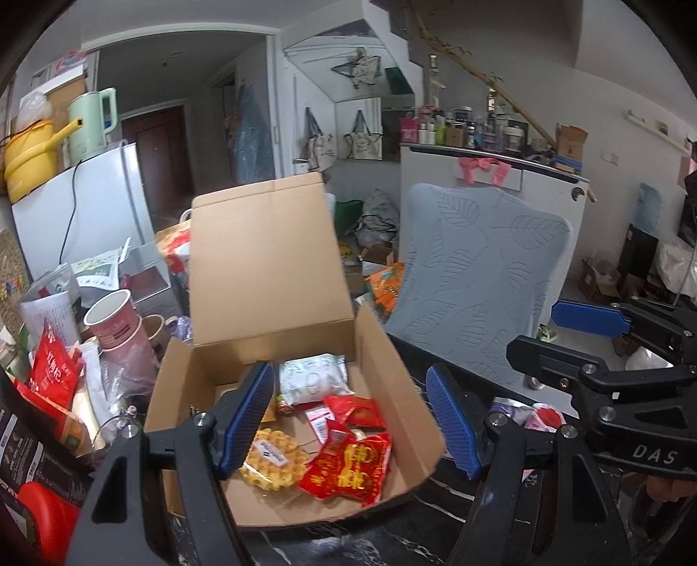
Can you see whether the waffle packet at (275, 464) or the white wrapped packet at (312, 377) is farther from the camera?
1) the waffle packet 2) the white wrapped packet
Answer: 2
Need to know how much deeper the surface at (388, 83) is than the grey leaf-patterned chair at (475, 279).
1) 148.5 cm 2) 269.0 cm
Answer: 1
From the camera, how far is the surface at (549, 258)?
1) 417.4 cm 2) 49.4 cm 3) 205.0 cm 4) 100.7 cm
Answer: 2
